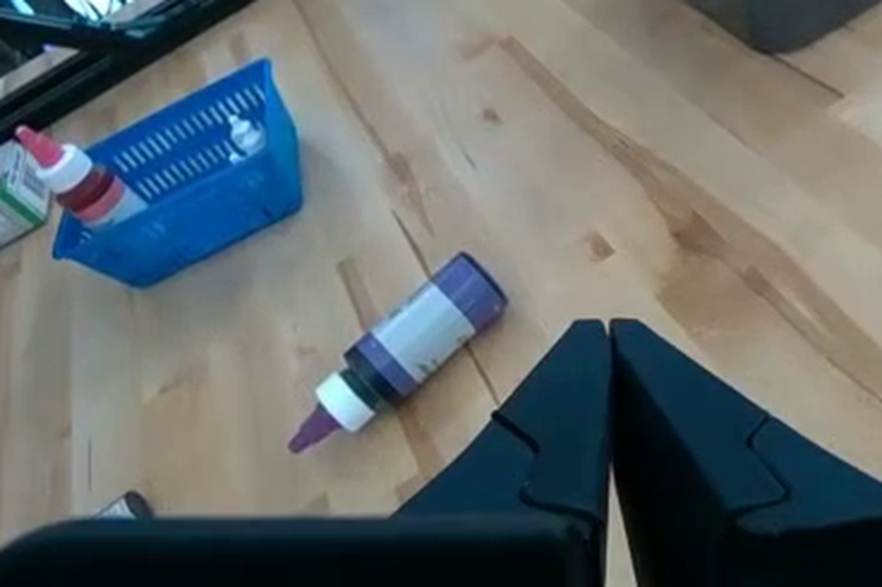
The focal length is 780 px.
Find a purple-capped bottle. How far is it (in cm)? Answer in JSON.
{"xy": [458, 303], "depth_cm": 36.1}
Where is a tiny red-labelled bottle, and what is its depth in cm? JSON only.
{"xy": [97, 195], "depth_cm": 45.5}
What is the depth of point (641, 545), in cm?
8.4
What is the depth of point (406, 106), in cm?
53.4
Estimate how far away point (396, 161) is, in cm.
49.8
